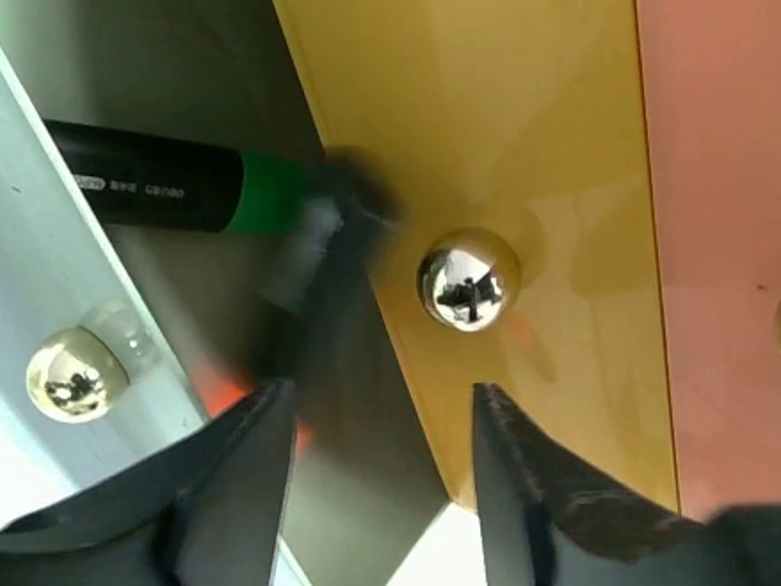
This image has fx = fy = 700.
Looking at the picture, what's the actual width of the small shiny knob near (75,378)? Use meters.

0.021 meters

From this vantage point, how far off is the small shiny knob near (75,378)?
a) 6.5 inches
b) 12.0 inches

a) 6.5 inches

